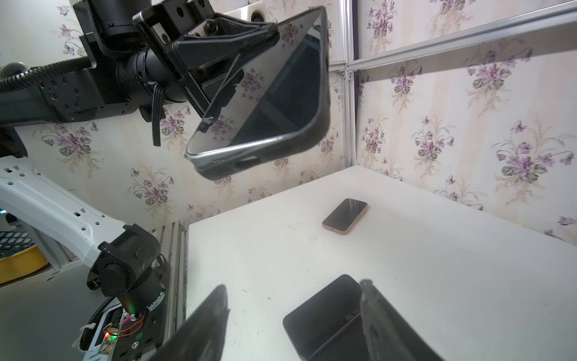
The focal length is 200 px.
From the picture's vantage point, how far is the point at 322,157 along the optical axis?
0.90 meters

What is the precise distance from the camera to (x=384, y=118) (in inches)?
30.39

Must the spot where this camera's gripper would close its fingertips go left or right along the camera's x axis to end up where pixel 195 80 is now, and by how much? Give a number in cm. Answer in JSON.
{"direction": "left", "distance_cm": 8.7}

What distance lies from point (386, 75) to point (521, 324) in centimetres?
70.6

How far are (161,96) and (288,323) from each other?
34.9cm

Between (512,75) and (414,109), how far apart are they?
0.23 metres

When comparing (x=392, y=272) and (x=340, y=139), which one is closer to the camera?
(x=392, y=272)

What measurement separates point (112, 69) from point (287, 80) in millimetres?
250

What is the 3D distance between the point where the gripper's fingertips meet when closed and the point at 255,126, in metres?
0.07

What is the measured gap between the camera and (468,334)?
283mm

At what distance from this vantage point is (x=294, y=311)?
0.34 m

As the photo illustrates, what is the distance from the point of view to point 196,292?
0.42m

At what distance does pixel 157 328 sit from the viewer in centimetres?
35.5

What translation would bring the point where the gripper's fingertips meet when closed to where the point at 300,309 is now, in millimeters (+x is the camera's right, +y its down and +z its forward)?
(17, 157, 251)

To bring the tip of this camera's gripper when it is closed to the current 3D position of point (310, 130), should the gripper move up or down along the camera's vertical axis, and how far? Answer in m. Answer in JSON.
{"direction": "up", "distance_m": 0.068}

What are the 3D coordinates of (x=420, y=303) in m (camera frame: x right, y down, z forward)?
(0.211, 0.189, 0.329)

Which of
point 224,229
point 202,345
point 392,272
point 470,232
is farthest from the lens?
point 224,229

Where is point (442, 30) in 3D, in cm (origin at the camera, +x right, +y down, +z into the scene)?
(41.4, -37.7, 55.0)

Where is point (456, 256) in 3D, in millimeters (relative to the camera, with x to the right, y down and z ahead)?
(329, 143, 402)

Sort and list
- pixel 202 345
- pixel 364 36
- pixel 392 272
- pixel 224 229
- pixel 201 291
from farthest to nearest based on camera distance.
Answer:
1. pixel 364 36
2. pixel 224 229
3. pixel 201 291
4. pixel 392 272
5. pixel 202 345

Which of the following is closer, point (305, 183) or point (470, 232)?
point (470, 232)

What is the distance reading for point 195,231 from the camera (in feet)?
2.06

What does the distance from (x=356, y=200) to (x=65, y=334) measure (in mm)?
701

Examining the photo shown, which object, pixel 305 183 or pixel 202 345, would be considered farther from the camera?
pixel 305 183

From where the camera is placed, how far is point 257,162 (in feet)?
0.28

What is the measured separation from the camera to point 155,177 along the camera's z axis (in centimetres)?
63.9

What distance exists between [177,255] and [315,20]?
0.58m
